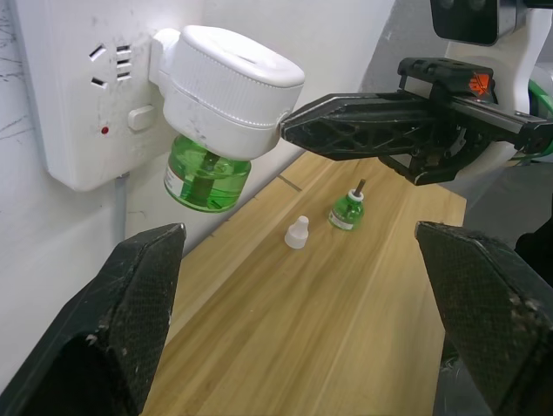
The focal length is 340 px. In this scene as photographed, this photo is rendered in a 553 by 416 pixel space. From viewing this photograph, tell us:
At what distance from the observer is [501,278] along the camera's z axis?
68 mm

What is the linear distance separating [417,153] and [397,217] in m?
0.38

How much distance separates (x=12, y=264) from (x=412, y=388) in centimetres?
33.7

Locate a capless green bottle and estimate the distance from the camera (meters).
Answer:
(348, 210), 0.465 meters

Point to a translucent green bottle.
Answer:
(207, 173)

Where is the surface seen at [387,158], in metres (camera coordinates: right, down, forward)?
(0.053, -0.024, 0.166)

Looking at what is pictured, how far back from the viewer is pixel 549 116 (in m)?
0.17

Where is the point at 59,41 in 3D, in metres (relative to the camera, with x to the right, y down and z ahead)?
(-0.076, -0.059, 0.120)

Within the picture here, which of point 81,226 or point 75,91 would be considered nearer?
point 75,91

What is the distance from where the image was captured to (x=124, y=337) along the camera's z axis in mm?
63

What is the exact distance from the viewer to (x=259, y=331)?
33.3cm

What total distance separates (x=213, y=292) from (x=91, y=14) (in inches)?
10.94

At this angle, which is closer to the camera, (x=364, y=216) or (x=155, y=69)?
(x=155, y=69)

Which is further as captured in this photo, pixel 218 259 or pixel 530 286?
pixel 218 259

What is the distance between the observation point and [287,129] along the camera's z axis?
12.9 cm

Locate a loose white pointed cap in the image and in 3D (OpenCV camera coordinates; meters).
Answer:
(297, 232), at (0.025, 0.029, 0.420)

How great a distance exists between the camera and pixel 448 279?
0.09 m

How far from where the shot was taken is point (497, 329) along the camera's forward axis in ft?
0.22

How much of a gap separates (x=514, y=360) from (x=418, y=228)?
49 millimetres

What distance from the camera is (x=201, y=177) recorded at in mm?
156
